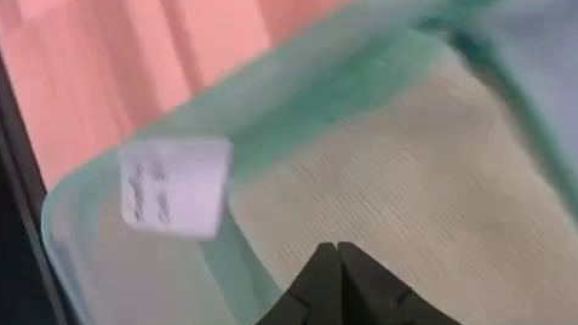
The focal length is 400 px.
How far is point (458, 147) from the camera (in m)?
0.15
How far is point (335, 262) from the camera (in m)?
0.09
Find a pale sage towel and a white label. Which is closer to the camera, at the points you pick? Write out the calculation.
Pale sage towel: at (451, 199), depth ≈ 15.6 cm
White label: at (175, 186), depth ≈ 18.6 cm
Comparison: 15.6 < 18.6
Closer: pale sage towel
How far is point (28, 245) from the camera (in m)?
0.22
